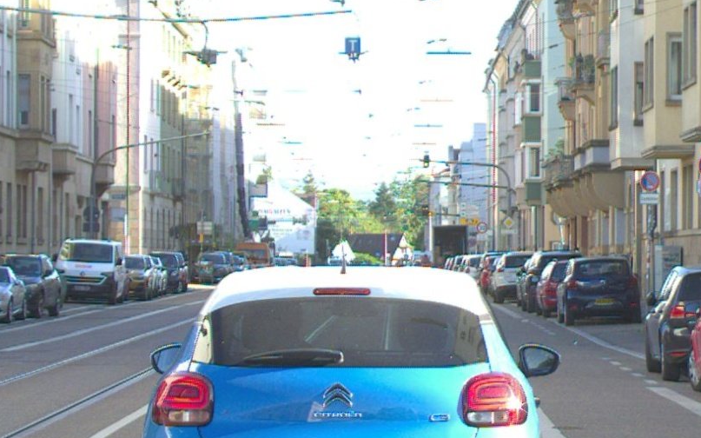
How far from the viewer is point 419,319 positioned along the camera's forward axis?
39.4ft

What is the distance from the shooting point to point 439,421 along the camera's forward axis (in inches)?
462

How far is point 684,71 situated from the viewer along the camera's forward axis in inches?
2943

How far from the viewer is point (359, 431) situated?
1172cm

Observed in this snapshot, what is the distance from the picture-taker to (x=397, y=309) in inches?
475

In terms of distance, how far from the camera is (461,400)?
11.8 meters

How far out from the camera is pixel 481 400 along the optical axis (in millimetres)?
11798
